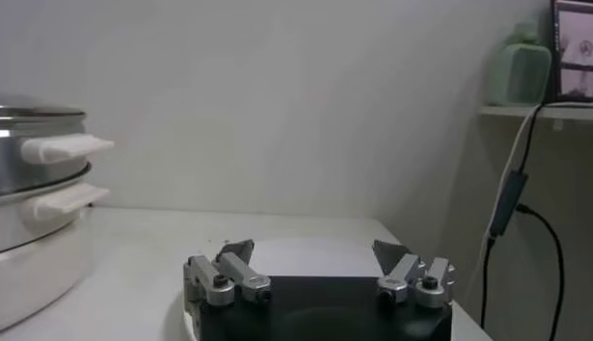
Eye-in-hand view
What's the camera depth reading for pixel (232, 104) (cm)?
67.4 centimetres
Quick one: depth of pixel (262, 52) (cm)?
66.0 centimetres
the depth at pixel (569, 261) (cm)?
83.2 centimetres
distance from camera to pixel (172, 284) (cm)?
43.6 centimetres
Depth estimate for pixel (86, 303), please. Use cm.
38.3 centimetres
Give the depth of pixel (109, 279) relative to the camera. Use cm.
43.4 centimetres
